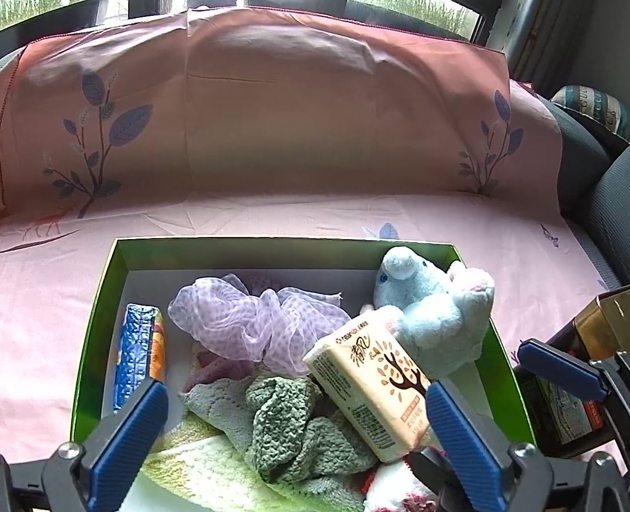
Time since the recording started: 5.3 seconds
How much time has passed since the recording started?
5.3 seconds
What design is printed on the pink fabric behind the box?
Blue-grey leafy sprigs
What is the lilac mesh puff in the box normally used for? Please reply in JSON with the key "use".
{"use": "lathering soap and scrubbing the body while washing"}
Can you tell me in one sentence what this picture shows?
A gripper with blue-padded fingers is held over an open box of cloths, a bath puff, a soft toy and small packages, set on a pink sheet.
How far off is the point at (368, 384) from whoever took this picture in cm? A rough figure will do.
14
